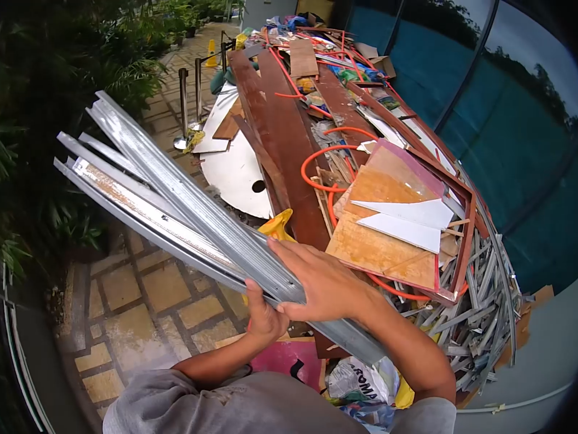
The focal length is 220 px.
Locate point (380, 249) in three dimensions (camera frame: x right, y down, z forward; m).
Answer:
(0.391, 0.138, 0.887)

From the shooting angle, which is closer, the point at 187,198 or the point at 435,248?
the point at 187,198

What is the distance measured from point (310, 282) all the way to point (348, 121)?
135.8cm

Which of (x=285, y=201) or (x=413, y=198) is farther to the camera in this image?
(x=285, y=201)

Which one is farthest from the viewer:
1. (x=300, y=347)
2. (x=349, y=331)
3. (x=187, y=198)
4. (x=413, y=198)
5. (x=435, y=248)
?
(x=300, y=347)

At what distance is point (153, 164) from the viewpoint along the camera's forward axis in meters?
0.30

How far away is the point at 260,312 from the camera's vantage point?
330 millimetres

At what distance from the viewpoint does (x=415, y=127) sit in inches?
72.32

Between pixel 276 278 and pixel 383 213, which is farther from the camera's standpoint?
pixel 383 213

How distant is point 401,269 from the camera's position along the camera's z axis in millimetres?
805

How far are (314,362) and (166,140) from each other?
259.7 centimetres

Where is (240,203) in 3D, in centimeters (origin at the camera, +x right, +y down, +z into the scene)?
(-39.2, -10.9, 175.8)

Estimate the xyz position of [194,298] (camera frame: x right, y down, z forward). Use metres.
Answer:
(-0.624, 0.540, 1.314)

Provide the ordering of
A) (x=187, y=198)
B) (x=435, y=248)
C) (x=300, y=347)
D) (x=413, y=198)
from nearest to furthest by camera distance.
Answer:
1. (x=187, y=198)
2. (x=435, y=248)
3. (x=413, y=198)
4. (x=300, y=347)

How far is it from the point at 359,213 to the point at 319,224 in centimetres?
24.8

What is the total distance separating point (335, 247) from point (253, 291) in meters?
0.63

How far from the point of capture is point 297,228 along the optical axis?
4.131 feet

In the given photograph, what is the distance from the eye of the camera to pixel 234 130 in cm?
215.0

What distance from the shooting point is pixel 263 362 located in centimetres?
115.2

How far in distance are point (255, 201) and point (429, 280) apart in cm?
133.6

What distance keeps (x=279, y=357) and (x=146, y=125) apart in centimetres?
295.3

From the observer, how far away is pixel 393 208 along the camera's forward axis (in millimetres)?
946

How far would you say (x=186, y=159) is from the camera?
2096 mm
